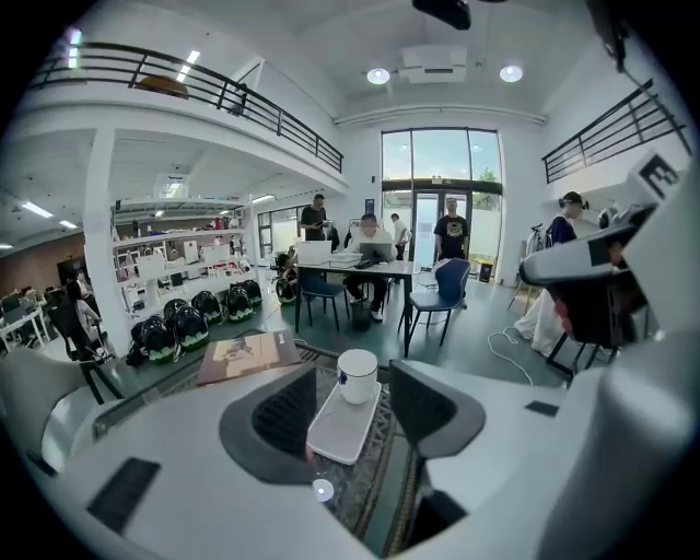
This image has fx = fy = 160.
Work out how far the spot at (410, 244) is from the white oblong tray @ (341, 428). Answer: 5.00 m
For this image, is the camera closer to the spot at (314, 164) or not, when compared with the white oblong tray @ (341, 428)? (yes/no) Answer: no
Which one is less deep in the scene, the spot at (342, 223) or the spot at (321, 286)? Answer: the spot at (321, 286)
How much farther off is the spot at (358, 171) than the spot at (223, 151)? Answer: 2.86 m
